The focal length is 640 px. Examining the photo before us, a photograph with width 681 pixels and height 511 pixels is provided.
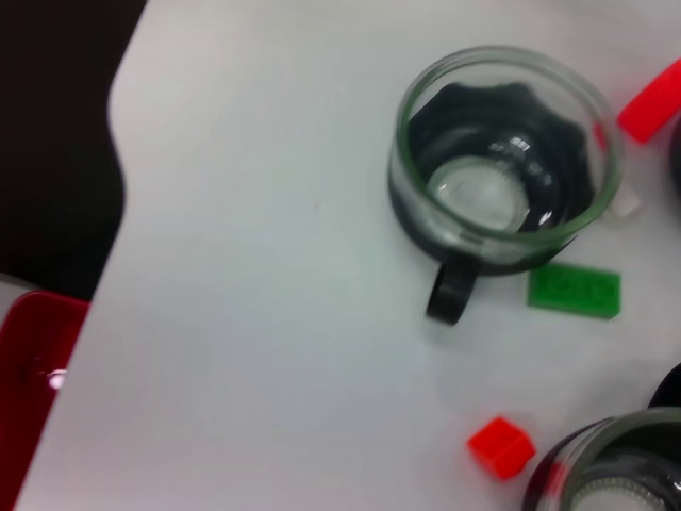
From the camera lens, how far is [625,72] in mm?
292

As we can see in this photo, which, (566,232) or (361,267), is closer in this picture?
(566,232)

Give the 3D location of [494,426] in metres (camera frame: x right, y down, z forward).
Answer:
(0.053, 0.060, 0.231)

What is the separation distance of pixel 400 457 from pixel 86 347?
121 millimetres

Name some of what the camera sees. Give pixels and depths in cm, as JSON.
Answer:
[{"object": "teacup", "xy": [495, 171], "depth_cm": 26.7}, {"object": "green block", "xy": [575, 291], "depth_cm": 25.0}, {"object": "red block", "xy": [500, 448], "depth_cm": 22.4}]

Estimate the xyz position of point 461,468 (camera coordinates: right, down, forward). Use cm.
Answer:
(4.0, 7.5, 22.9)

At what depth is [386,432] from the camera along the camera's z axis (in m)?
0.232

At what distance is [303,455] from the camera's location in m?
0.229

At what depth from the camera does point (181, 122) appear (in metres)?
0.273

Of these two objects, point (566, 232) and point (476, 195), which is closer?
point (566, 232)

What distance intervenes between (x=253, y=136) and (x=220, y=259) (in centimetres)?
5.6

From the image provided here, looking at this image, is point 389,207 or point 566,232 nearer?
point 566,232

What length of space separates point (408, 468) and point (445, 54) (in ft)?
0.588

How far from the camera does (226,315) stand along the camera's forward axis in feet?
0.803

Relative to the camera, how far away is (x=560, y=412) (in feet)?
0.778

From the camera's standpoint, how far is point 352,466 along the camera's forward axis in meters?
0.228

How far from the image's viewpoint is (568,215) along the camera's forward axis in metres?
0.238

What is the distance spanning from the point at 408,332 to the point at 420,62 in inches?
4.90
